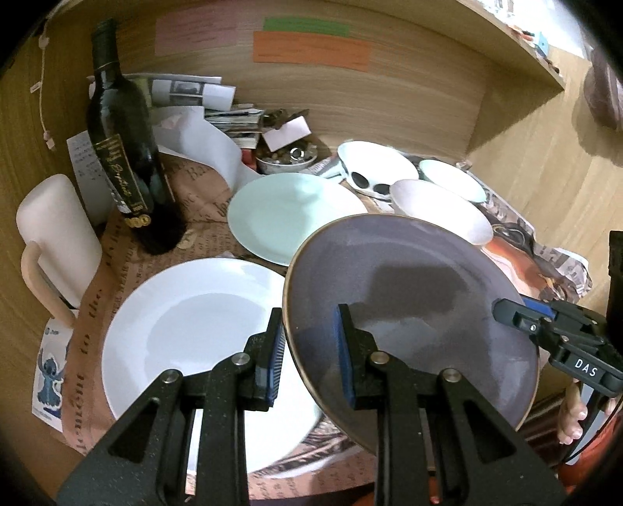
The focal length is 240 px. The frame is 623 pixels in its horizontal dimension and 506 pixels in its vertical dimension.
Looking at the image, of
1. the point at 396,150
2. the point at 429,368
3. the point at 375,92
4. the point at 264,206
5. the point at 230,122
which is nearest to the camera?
the point at 429,368

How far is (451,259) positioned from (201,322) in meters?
0.229

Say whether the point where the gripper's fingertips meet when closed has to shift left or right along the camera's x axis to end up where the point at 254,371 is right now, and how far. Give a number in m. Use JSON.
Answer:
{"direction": "left", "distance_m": 0.020}

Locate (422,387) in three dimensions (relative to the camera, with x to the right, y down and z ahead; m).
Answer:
(0.038, 0.047, 0.065)

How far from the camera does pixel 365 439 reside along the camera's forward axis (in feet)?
0.242

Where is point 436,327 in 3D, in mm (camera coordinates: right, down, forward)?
(89, 54, 146)

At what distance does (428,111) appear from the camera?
0.409 metres

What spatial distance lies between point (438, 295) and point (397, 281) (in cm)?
3.6

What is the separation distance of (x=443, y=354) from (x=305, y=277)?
0.107 m

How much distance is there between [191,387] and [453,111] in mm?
624

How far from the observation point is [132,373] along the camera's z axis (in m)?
0.138

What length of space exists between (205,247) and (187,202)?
69 mm

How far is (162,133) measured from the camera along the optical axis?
0.210 m

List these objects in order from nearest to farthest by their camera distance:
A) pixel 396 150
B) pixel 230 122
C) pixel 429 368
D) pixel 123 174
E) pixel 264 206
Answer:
pixel 429 368
pixel 123 174
pixel 230 122
pixel 264 206
pixel 396 150

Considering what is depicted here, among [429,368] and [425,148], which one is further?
[425,148]

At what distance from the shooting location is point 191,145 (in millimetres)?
251

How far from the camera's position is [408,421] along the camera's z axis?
0.048m

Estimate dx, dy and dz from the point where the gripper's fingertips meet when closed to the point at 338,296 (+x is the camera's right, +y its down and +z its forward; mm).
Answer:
(17, -7, 16)

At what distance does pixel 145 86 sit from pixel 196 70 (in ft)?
0.492

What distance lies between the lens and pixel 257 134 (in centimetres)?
32.1

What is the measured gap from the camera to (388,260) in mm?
174

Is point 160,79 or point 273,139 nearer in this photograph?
point 160,79

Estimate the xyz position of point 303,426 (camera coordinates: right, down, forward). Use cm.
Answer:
(-0.5, 11.8, 13.0)

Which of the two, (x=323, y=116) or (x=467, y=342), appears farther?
(x=323, y=116)

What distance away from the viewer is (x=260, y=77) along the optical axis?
0.324 metres

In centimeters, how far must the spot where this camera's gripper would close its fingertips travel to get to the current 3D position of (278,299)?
8.7

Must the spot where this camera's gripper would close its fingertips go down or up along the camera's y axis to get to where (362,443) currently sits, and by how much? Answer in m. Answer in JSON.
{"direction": "down", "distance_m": 0.043}
